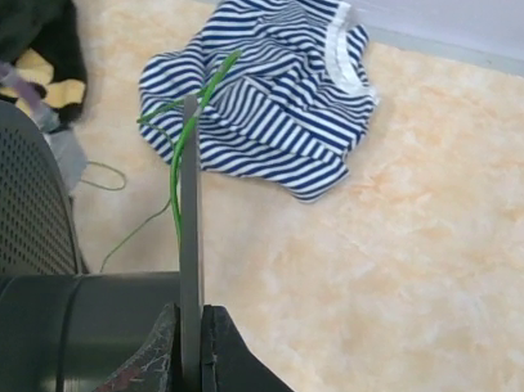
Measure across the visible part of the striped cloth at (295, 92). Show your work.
True size: about 19.6 cm
Edges: (182, 50), (368, 120)
Size in the image = sqrt((368 - 182)^2 + (120 - 50)^2) = 199 px
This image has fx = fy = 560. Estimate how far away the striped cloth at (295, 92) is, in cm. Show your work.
Depth = focal length * true size / size in the image = 560 * 19.6 / 199 = 55.2 cm
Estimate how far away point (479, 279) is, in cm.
51.6
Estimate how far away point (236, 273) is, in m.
0.528
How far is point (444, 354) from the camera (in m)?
0.496
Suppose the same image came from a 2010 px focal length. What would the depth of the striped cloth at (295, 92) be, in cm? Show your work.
Depth = focal length * true size / size in the image = 2010 * 19.6 / 199 = 198.0 cm
